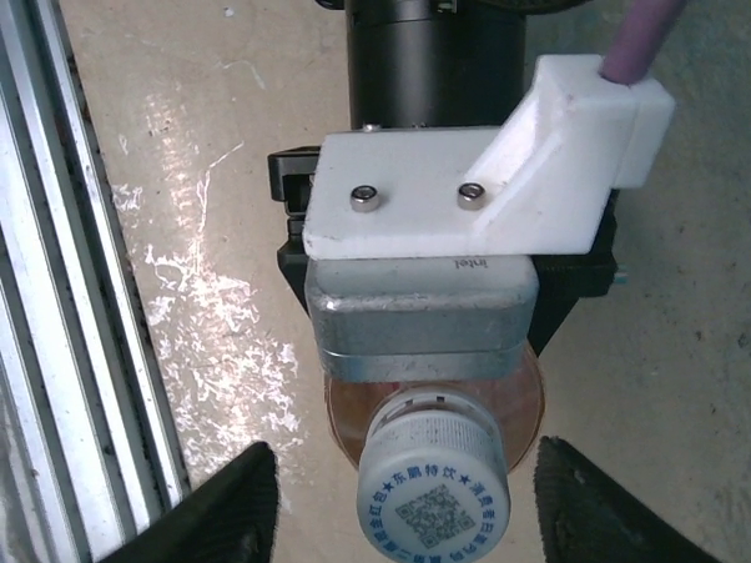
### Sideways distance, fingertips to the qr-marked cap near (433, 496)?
5 mm right

